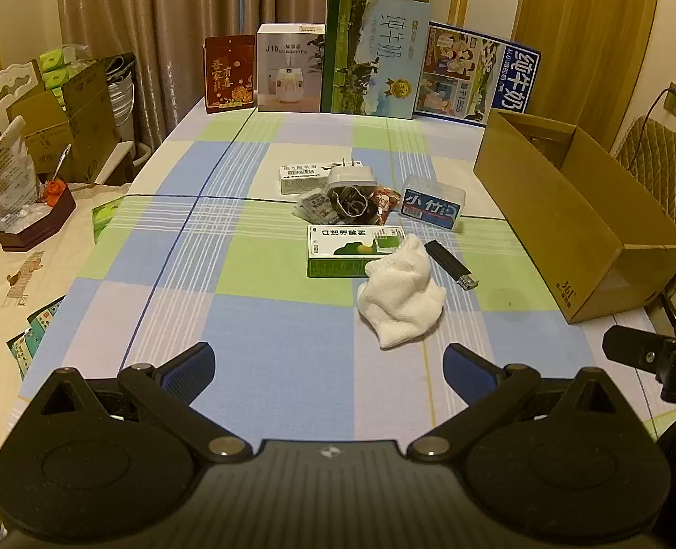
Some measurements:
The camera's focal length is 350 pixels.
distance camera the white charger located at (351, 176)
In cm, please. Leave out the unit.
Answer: 42.9
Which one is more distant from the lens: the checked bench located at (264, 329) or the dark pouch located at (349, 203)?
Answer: dark pouch
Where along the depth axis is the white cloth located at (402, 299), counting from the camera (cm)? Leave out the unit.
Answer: 32.4
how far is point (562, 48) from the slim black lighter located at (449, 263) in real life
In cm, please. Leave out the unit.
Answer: 76.7
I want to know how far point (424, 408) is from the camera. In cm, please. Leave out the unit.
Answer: 29.0
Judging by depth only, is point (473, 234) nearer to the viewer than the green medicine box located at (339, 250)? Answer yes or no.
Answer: No
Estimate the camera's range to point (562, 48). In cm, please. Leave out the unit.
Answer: 63.3
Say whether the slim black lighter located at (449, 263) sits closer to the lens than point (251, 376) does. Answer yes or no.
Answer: No
